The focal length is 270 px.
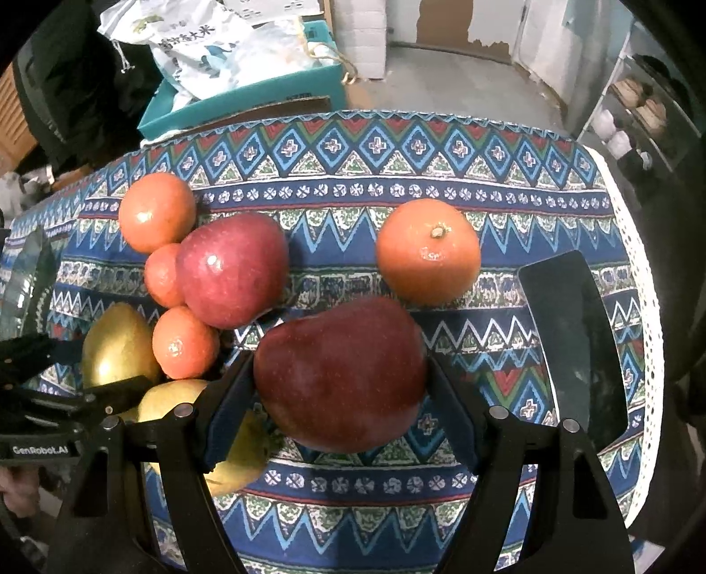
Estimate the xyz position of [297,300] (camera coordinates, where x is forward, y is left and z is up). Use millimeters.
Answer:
(182, 37, -9)

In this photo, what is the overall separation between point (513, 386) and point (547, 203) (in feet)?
0.52

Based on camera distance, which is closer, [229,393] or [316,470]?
[229,393]

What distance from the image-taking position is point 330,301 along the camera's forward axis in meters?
0.18

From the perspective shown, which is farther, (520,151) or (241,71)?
(241,71)

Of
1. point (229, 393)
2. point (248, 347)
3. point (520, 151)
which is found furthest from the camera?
point (520, 151)

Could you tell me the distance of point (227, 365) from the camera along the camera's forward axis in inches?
6.55

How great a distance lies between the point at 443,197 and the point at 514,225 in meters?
0.06

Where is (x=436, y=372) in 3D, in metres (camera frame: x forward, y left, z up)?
(0.094, -0.031, -0.031)

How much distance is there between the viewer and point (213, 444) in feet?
0.20

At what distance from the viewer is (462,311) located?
0.17 metres

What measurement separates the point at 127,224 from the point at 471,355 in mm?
260

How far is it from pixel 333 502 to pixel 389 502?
34mm

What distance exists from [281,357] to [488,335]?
13.7 centimetres

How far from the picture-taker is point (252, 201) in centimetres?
20.4

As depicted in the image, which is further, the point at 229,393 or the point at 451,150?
the point at 451,150

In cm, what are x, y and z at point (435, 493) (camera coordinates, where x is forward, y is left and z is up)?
(12.9, -5.2, -12.6)

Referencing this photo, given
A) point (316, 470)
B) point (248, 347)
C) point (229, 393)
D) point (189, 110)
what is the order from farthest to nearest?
point (189, 110)
point (248, 347)
point (316, 470)
point (229, 393)

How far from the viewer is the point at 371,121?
0.20 meters

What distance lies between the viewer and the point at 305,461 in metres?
0.14

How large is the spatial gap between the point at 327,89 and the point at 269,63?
113mm

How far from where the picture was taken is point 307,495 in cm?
13.0

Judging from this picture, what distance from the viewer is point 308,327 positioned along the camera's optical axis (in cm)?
9.5
